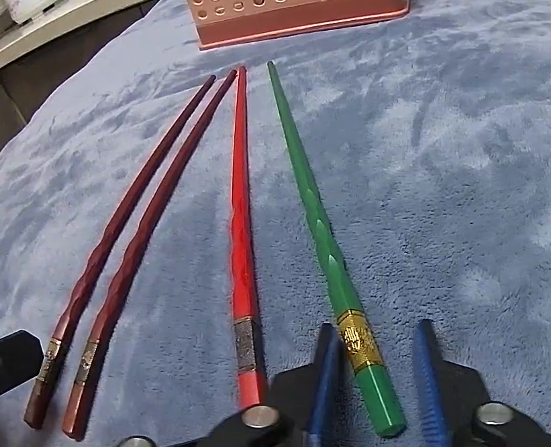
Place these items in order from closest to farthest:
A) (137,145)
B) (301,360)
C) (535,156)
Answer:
1. (301,360)
2. (535,156)
3. (137,145)

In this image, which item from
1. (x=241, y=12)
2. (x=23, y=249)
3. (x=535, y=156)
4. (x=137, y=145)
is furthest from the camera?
(x=241, y=12)

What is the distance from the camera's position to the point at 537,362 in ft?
0.309

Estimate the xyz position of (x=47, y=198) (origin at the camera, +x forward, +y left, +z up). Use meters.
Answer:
(0.248, 0.155, 0.017)

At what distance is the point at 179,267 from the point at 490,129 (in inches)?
5.75

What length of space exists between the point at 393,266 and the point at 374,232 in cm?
1.7

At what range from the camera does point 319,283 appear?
0.140 m

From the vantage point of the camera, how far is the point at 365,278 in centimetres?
13.5

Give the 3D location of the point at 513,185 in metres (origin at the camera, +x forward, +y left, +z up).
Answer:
(0.138, -0.089, 0.015)

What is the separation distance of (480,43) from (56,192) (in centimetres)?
28.3

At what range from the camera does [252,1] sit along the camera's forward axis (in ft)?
0.988

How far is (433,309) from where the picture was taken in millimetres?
118

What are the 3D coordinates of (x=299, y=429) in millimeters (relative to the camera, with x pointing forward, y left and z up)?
(77, -3, -41)

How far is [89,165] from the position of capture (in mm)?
255

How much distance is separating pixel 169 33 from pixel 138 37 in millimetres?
80

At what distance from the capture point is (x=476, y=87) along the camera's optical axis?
18.6 cm

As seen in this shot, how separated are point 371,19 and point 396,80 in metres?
0.106

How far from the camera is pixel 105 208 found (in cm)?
21.6

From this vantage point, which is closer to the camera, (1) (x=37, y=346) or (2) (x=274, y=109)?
(1) (x=37, y=346)

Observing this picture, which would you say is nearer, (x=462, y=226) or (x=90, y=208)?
(x=462, y=226)

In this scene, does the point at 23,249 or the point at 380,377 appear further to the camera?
the point at 23,249

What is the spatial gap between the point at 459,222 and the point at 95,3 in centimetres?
75.1

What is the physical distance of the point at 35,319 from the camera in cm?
17.7
